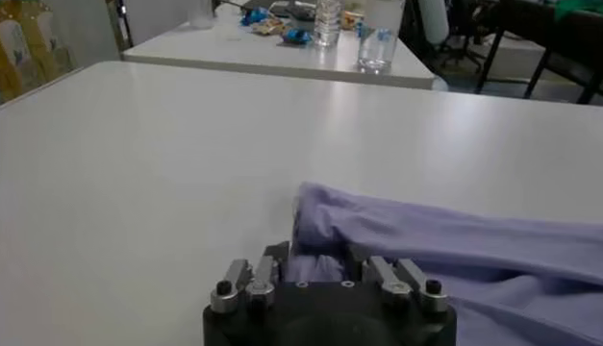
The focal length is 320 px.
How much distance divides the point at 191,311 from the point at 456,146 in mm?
342

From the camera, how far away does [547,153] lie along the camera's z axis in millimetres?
388

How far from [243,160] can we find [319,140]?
0.096m

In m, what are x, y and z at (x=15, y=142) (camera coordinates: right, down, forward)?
(-0.298, -0.031, 0.325)

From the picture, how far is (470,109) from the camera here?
483 mm

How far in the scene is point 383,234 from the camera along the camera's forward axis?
0.269 metres

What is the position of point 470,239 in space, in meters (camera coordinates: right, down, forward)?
(0.136, 0.054, 0.253)

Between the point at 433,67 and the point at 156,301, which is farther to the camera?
the point at 433,67

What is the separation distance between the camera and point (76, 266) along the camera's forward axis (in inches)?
8.26

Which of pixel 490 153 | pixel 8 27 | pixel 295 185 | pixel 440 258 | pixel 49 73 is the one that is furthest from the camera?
pixel 49 73

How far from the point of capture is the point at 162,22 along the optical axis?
212.7cm

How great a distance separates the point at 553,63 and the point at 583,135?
9.524ft

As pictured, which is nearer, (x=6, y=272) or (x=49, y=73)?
(x=6, y=272)

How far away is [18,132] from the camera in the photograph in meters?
0.342

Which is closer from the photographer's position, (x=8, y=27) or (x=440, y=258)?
(x=440, y=258)

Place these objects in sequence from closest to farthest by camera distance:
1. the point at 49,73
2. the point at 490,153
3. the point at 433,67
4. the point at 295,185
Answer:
the point at 295,185 < the point at 490,153 < the point at 49,73 < the point at 433,67

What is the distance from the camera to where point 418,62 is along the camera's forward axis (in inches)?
26.36

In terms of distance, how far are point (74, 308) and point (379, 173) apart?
0.889ft

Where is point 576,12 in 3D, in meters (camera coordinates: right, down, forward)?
(1.650, -0.964, 1.914)

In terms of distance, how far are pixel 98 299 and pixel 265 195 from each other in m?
0.144

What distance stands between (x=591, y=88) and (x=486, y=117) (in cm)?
204.2

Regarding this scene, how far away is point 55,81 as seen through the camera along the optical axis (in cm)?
61.6

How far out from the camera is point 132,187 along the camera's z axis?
0.280 m
